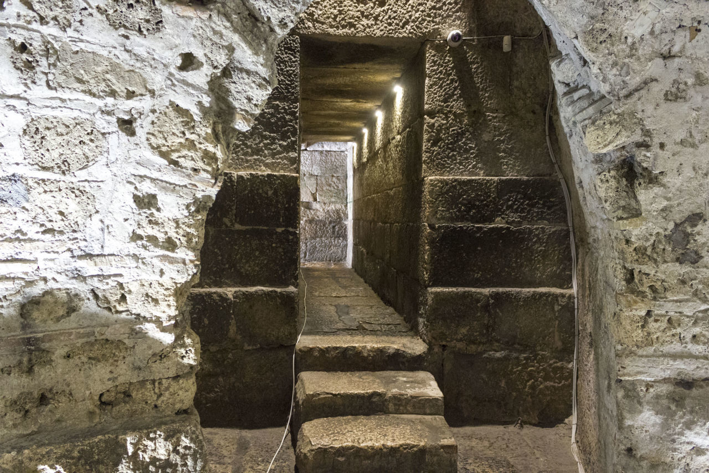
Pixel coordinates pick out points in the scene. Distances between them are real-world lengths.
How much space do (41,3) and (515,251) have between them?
263cm

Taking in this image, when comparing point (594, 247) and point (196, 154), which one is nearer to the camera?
point (196, 154)

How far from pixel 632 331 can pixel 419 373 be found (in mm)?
1263

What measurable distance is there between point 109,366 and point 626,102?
2.08 m

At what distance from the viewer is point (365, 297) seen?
483 centimetres

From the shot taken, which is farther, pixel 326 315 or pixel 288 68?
pixel 326 315

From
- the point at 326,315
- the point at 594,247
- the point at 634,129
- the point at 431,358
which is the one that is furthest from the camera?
the point at 326,315

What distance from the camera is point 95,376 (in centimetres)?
150

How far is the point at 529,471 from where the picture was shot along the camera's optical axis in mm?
2738

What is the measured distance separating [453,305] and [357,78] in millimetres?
2016

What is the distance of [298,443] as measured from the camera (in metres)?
2.57

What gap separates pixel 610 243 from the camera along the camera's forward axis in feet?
7.68

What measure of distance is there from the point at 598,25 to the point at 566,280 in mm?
1614

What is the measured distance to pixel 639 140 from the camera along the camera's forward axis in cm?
201

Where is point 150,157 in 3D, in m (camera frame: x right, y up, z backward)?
(-0.60, 0.23, -1.49)

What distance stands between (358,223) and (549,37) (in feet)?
12.7

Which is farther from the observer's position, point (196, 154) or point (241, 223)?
point (241, 223)

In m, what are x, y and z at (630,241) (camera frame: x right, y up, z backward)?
(1.18, -0.02, -2.16)

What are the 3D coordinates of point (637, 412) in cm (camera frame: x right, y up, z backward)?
(122, -76, -219)

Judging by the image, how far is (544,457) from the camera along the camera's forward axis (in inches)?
113

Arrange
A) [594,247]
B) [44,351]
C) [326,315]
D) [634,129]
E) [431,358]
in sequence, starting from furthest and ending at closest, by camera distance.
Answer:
1. [326,315]
2. [431,358]
3. [594,247]
4. [634,129]
5. [44,351]

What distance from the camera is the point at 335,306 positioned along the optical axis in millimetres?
4293

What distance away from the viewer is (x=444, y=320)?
3123 mm
